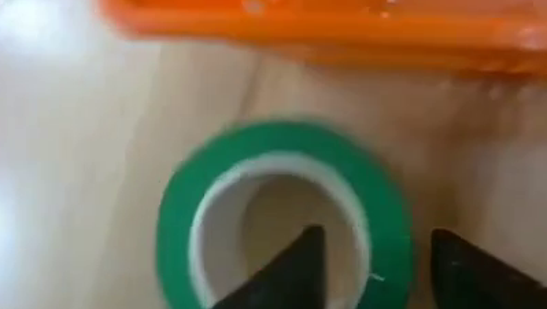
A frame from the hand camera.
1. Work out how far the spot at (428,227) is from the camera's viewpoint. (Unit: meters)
0.113 meters
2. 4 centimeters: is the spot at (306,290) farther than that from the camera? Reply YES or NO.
YES
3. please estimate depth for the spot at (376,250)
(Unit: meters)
0.095 meters
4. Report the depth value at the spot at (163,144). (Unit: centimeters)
14.1 centimeters
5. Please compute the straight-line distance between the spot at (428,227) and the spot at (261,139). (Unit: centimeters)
5.0 centimeters
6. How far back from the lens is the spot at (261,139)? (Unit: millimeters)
104 millimeters
